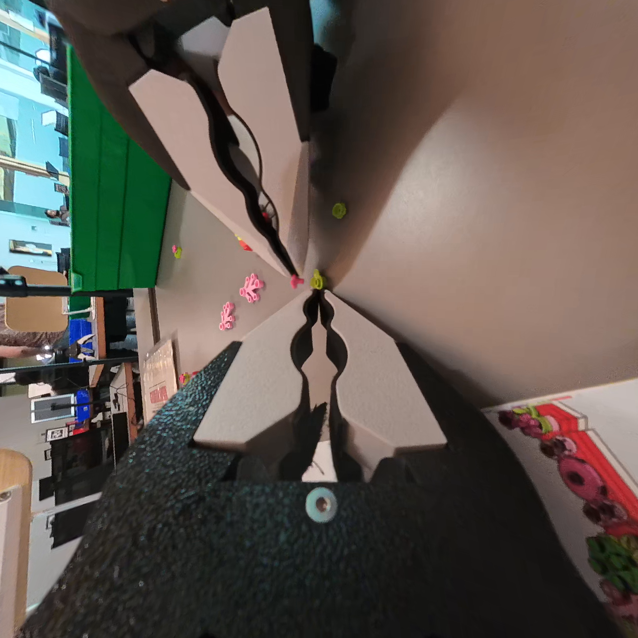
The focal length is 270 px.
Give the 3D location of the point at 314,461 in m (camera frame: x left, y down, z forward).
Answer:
(0.003, 0.086, 0.161)

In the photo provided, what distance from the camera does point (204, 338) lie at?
0.953 ft

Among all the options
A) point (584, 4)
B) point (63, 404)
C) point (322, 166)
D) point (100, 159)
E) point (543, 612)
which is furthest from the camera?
point (63, 404)

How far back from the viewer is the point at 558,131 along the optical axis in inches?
3.16

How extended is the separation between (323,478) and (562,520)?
10.8 centimetres

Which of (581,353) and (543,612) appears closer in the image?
(543,612)

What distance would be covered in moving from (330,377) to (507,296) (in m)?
0.093

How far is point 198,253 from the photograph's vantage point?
0.983 feet

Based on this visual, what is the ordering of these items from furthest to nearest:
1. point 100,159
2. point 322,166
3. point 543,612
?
point 100,159
point 322,166
point 543,612

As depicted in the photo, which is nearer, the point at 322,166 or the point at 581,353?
the point at 581,353

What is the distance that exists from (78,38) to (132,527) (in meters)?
0.162

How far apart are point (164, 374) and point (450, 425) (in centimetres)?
42.4

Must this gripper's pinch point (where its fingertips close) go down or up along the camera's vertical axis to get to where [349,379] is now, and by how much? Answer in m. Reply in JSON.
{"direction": "down", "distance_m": 0.034}

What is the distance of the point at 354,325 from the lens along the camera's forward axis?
10.5 cm

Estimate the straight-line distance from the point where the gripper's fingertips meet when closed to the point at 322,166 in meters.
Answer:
0.073

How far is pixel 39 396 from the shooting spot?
10.223 feet

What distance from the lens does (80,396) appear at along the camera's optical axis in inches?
115.67

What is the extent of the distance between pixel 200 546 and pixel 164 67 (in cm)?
16.2

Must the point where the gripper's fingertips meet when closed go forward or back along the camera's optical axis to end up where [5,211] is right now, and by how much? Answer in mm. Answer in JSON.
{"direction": "forward", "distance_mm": 4418}

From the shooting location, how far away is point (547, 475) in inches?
3.22

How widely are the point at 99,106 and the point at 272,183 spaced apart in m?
0.318

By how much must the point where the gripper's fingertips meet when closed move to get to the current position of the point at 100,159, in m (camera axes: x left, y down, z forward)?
(0.255, -0.170, 0.159)

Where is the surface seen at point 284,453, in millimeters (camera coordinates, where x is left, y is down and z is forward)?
(10, 38, 75)

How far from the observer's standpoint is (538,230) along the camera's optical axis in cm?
8.4

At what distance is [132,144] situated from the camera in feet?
1.055

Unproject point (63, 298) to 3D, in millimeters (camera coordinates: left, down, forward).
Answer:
(1441, -115, 1508)
